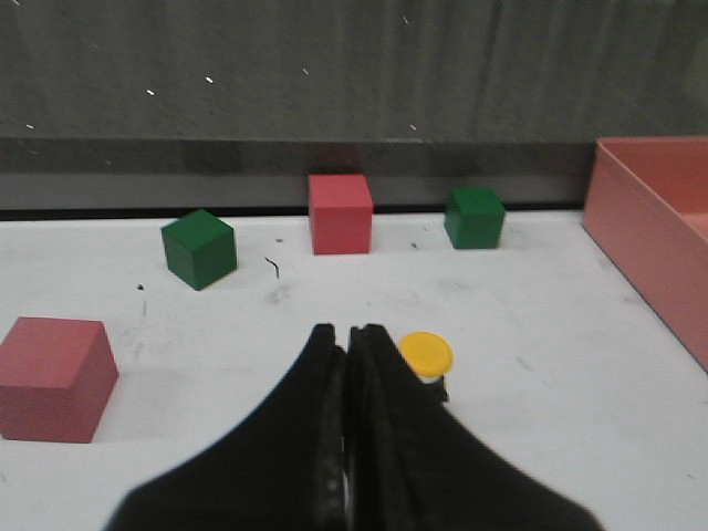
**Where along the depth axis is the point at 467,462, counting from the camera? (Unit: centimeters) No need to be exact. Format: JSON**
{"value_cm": 7}

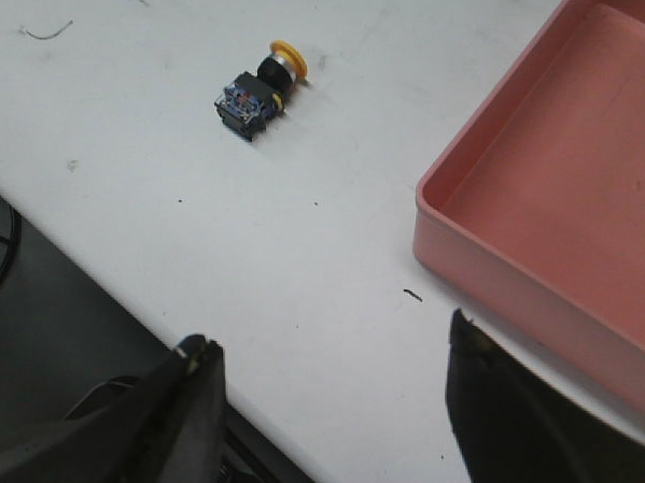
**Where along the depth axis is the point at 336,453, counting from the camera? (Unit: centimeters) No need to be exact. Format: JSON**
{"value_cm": 35}

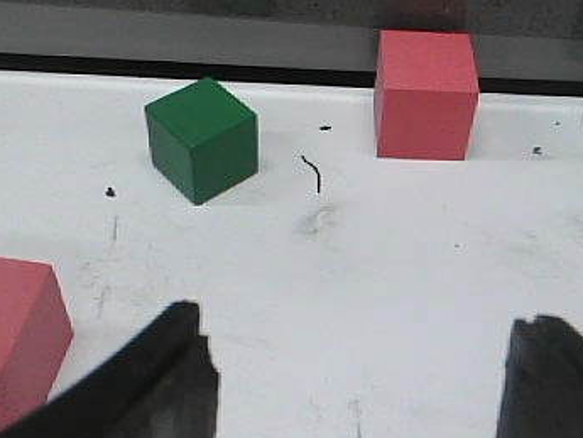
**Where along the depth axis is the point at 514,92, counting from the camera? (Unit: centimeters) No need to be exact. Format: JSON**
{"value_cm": 59}

